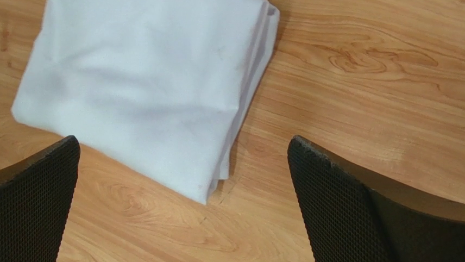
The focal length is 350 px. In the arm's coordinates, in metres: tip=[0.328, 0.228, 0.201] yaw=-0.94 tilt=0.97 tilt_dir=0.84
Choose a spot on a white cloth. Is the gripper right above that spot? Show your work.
White cloth: pixel (154, 49)
Where the gripper would land: (247, 130)
Error right in the picture ≈ -0.080 m
Error up in the picture ≈ 0.074 m
Picture right, in the arm's axes = (cos(yaw), sin(yaw)) = (cos(-0.94), sin(-0.94)) = (0.590, -0.808)
Picture up, in the arm's axes = (-sin(yaw), cos(yaw)) = (0.808, 0.590)
Move = error right × picture right + error up × picture up = -0.080 × (0.590, -0.808) + 0.074 × (0.808, 0.590) = (0.013, 0.108) m
New position = tip + move = (0.328, 0.228) + (0.013, 0.108) = (0.341, 0.336) m
Length of the move = √(0.013² + 0.108²) = 0.109 m
Lined up (within 0.02 m)? 0.109 ≥ 0.02, so no
